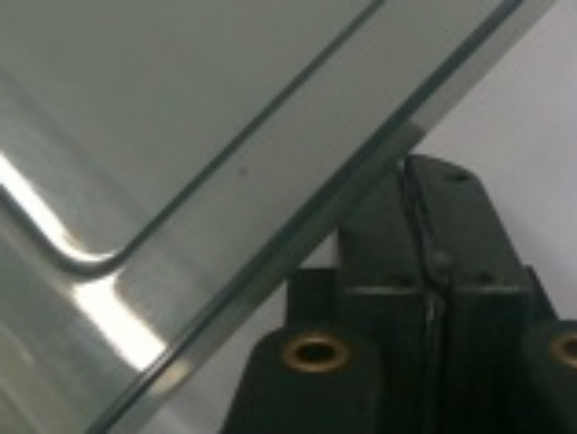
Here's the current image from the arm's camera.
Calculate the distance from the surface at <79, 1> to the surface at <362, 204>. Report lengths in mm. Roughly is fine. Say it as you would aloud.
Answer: Sixty-three millimetres.
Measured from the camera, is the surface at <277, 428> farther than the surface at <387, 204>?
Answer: No.
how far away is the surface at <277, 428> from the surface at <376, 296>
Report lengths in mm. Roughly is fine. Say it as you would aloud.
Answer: Twenty millimetres.
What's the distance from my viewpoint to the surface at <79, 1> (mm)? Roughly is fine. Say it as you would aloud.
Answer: One hundred twenty-seven millimetres.
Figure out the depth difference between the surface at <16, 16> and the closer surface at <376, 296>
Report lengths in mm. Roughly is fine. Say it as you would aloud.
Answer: Forty-six millimetres.
